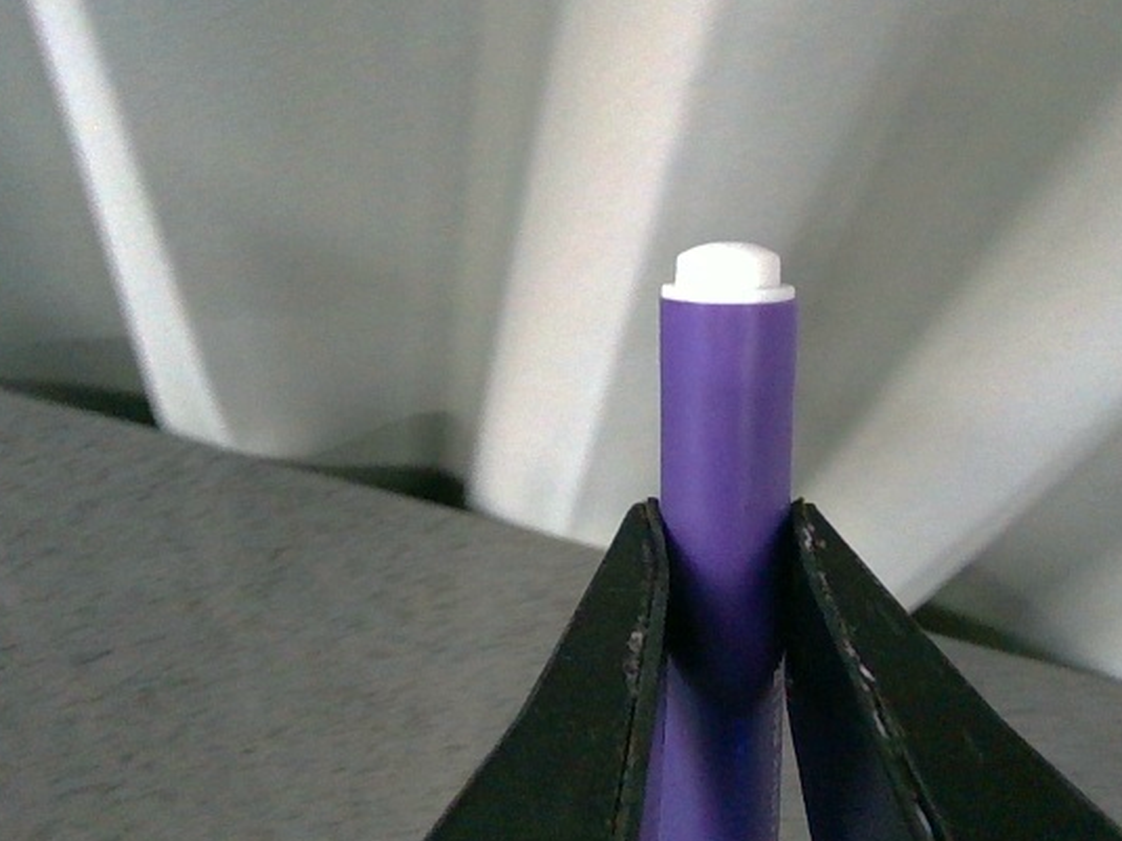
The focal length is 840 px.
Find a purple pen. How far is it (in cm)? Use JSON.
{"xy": [730, 317], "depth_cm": 8.8}
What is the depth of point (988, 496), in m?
0.31
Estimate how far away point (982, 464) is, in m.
0.29
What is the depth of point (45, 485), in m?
0.32
